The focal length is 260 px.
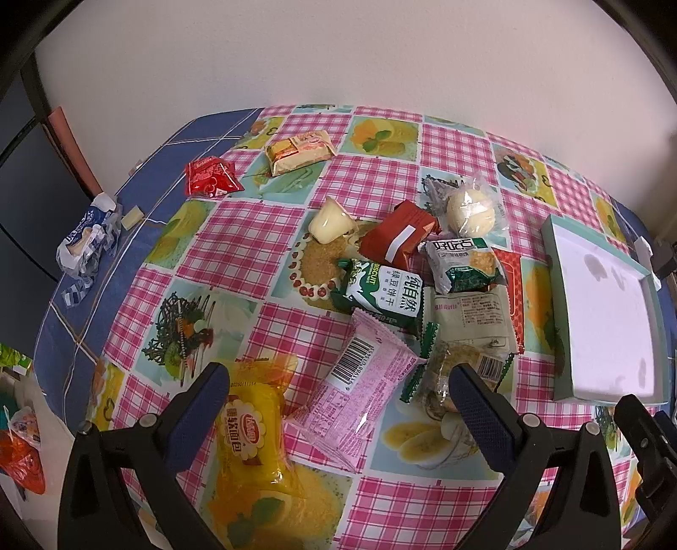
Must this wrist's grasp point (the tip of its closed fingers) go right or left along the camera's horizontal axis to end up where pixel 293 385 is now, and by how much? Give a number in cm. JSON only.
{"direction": "left", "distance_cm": 3.5}

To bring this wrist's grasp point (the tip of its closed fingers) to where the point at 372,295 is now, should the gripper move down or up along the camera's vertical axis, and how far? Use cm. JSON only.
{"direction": "up", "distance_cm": 3.0}

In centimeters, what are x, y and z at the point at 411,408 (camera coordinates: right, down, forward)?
(5.9, 9.4, 18.6)

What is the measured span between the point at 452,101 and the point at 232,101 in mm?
486

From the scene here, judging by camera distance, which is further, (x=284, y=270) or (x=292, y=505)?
(x=284, y=270)

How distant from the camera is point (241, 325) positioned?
0.229m

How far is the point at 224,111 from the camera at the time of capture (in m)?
0.492

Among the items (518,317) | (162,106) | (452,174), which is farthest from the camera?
(162,106)

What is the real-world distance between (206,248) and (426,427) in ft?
0.961

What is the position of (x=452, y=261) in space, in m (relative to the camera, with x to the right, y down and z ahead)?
(0.099, -0.025, 0.209)

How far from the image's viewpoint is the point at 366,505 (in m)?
0.147

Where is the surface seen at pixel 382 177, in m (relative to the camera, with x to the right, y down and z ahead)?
(0.059, -0.147, 0.317)

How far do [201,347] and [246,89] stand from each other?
0.554 meters

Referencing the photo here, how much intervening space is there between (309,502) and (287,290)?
0.190 meters

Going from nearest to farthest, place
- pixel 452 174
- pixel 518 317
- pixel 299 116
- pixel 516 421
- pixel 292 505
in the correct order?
pixel 516 421
pixel 292 505
pixel 518 317
pixel 452 174
pixel 299 116

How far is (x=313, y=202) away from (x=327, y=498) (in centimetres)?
30.4

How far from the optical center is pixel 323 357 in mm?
212

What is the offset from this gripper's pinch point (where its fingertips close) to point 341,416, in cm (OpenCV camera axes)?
(0.3, 4.9, 2.7)

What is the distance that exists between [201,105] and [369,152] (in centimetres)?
49.8

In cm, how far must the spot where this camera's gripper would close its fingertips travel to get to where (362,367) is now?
4.6

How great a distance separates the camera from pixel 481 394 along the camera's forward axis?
0.257 ft

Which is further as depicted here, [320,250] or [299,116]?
[299,116]

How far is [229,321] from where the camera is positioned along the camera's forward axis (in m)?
0.231

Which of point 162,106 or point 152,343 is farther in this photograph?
point 162,106

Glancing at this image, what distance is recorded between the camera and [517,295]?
216mm

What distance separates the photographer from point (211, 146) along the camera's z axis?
1.326 ft

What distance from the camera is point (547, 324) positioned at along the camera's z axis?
0.208m
